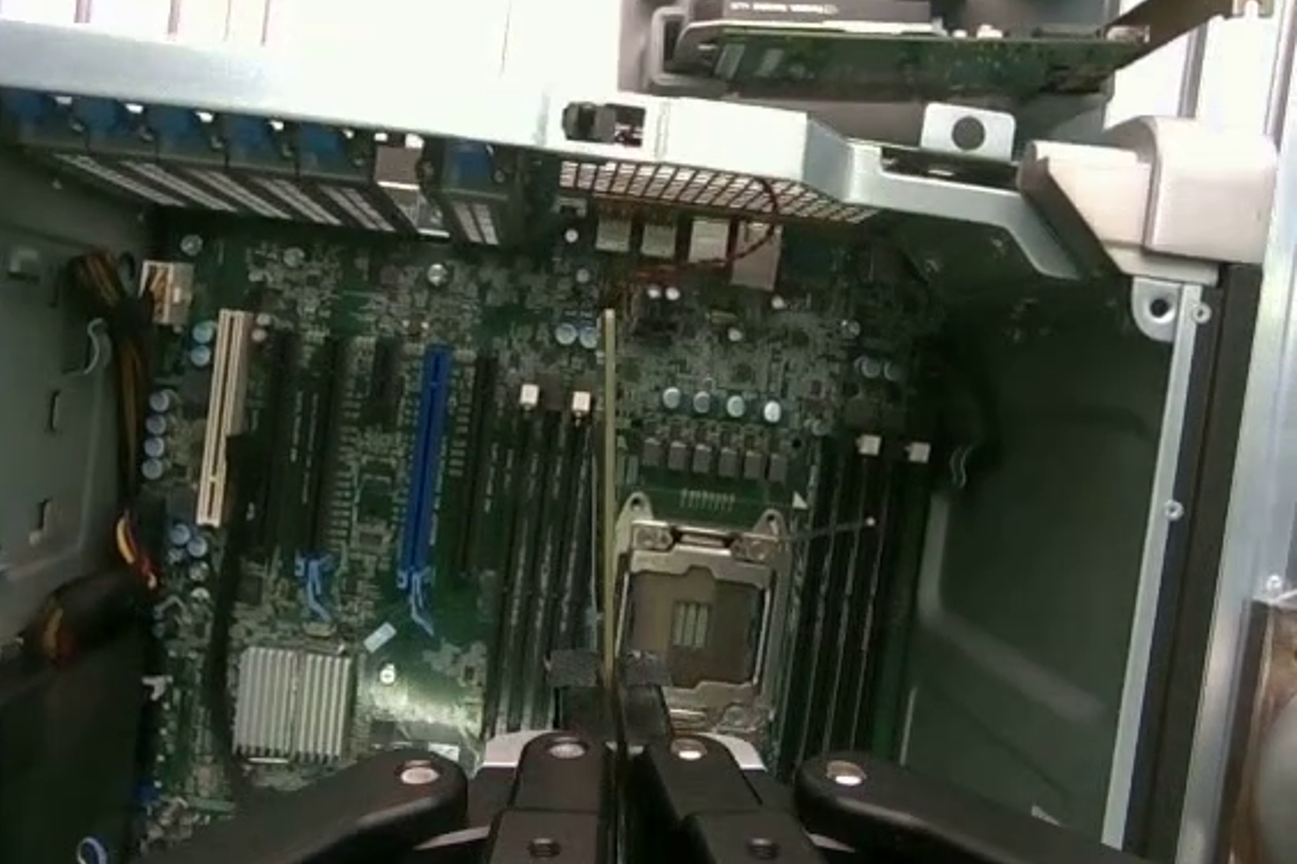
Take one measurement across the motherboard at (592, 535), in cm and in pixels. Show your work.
Physical span ≈ 29.5 cm
Endpoints: (166, 528), (889, 540)
Span in the image = sqrt((889 - 166)^2 + (540 - 528)^2) = 723 px
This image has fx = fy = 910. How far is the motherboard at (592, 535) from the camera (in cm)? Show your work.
Depth = focal length * physical span / span in the image = 910 * 29.5 / 723 = 37.1 cm
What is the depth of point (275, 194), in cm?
30.1
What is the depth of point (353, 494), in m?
0.372
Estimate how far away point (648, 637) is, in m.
0.373
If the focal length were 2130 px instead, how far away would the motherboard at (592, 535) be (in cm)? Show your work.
Depth = focal length * physical span / span in the image = 2130 * 29.5 / 723 = 86.9 cm
